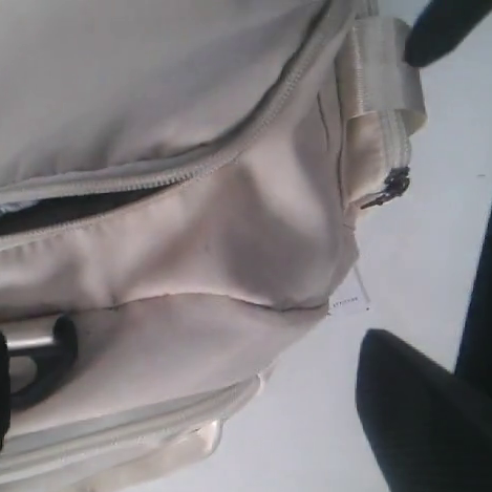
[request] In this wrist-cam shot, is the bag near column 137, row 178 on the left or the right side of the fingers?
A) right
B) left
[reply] B)
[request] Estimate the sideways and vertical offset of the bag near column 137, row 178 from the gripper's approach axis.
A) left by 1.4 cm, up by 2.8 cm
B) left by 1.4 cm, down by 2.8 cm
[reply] A)
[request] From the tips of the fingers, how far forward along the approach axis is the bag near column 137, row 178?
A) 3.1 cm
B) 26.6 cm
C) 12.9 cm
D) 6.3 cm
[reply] D)
